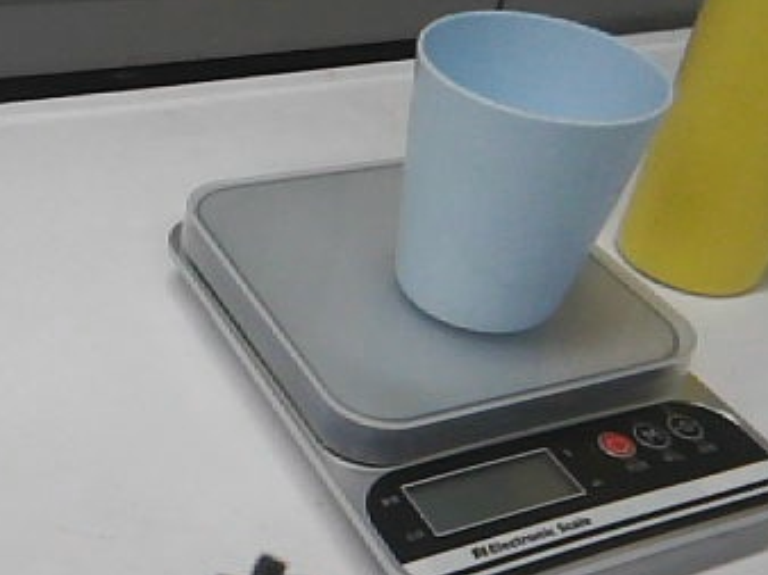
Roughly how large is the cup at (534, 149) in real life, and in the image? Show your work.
True size ~ 10.0 cm
Edges: (514, 330), (550, 16)
Size in the image = sqrt((550 - 514)**2 + (330 - 16)**2) = 316 px
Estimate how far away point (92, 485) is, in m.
0.353
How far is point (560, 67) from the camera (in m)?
0.362
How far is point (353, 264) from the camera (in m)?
0.396
